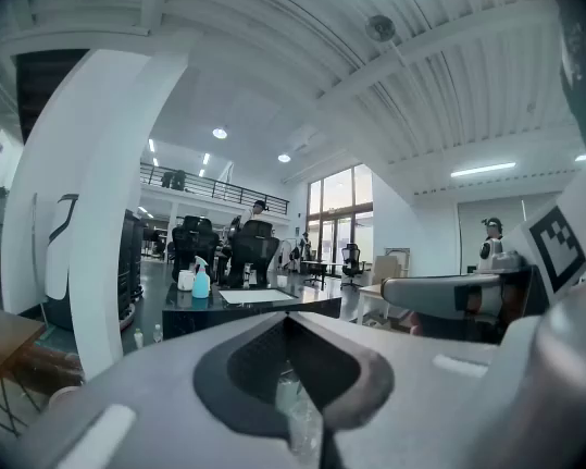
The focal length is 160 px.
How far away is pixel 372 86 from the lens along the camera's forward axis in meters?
1.247

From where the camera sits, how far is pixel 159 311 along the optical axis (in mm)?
1456

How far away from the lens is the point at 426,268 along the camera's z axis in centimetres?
340.1

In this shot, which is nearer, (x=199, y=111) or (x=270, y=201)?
(x=199, y=111)

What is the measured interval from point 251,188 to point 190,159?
3125mm

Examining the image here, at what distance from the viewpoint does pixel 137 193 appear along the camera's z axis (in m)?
2.869

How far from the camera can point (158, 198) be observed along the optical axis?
14.894ft

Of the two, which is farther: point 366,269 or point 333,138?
point 366,269

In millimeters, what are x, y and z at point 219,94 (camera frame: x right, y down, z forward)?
(-2114, -4093, 3599)

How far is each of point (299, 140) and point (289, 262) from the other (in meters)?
4.724

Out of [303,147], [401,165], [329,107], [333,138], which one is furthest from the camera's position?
[303,147]

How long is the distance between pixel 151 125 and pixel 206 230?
1.076m

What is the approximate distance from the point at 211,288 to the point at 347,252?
386.4cm

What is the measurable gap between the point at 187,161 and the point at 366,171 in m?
7.606

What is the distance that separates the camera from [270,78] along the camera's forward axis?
113.7 centimetres

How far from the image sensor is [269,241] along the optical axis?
165.3cm

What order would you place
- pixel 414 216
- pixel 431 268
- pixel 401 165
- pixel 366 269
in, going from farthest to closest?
pixel 366 269 > pixel 414 216 > pixel 431 268 > pixel 401 165

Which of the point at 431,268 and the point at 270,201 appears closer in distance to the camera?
the point at 431,268

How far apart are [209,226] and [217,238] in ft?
0.517

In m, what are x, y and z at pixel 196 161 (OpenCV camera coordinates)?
(-4.366, -3.305, 6.353)

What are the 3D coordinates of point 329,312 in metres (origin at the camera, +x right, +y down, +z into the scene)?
(0.241, 0.507, 1.000)

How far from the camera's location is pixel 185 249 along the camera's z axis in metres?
1.551

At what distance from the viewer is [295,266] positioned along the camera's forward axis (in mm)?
6575
